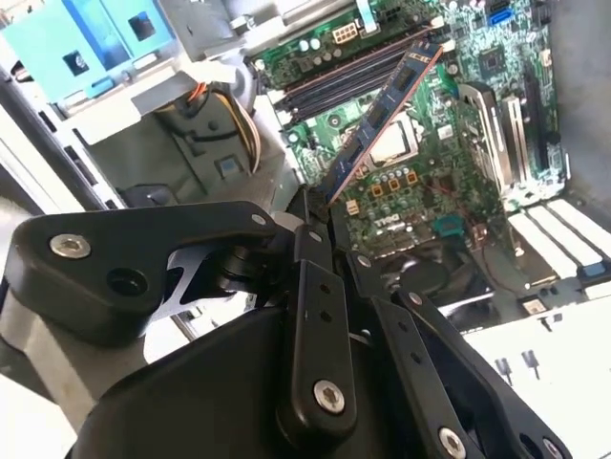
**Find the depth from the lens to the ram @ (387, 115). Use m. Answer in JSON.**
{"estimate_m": 0.148}

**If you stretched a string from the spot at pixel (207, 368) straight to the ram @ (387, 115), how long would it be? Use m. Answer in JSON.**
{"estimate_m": 0.119}

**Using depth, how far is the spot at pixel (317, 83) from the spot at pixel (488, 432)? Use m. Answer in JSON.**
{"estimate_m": 0.312}

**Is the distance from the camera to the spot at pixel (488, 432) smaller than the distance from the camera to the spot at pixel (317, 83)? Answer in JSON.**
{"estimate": true}

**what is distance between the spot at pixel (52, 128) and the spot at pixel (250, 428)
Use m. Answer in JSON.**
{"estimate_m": 0.231}

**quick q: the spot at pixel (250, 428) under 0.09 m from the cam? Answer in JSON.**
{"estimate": true}

